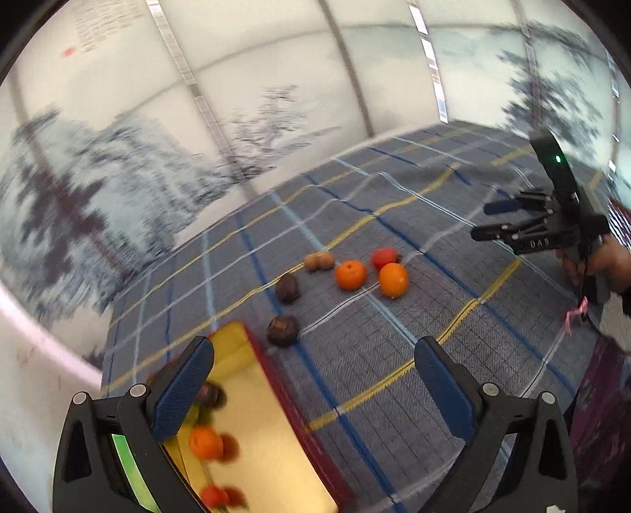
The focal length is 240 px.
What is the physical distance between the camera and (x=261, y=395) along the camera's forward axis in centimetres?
24.5

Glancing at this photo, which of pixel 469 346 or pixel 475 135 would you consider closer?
pixel 469 346

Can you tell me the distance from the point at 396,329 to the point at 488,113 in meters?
1.124

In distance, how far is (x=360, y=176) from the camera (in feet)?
1.677

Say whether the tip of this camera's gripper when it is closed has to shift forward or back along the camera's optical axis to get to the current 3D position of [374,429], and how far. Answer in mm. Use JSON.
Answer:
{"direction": "forward", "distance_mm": 54}

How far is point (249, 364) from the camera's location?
0.278m

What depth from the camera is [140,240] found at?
2.003 feet

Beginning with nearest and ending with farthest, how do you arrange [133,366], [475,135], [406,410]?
[406,410], [133,366], [475,135]

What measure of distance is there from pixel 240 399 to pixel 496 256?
37.0 centimetres

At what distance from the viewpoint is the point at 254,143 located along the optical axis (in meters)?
0.666

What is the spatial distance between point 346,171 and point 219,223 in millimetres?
351

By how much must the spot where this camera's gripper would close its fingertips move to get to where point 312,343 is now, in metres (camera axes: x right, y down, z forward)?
(-0.002, 0.052, 0.144)

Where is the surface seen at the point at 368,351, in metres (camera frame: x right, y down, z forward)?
(0.058, 0.088, 0.245)

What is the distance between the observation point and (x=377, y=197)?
0.435 m

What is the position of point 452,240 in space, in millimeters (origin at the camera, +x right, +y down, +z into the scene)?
(195, -39, 301)

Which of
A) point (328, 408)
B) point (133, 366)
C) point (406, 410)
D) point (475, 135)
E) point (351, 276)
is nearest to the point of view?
point (406, 410)

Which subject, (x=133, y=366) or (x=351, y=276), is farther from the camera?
(x=133, y=366)

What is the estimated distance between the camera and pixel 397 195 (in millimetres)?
419

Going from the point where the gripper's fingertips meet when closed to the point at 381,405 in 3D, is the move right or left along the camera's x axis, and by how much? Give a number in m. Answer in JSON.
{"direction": "right", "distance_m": 0.065}

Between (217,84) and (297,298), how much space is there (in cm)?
65.1

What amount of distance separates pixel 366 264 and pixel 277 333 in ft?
0.502

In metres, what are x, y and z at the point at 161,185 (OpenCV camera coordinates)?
(-0.445, -0.240, 0.577)

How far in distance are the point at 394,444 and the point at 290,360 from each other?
15.0cm

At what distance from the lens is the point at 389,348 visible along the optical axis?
238 millimetres

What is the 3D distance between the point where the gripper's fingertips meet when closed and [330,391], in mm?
133

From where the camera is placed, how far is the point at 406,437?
167mm

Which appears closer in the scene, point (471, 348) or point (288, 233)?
point (471, 348)
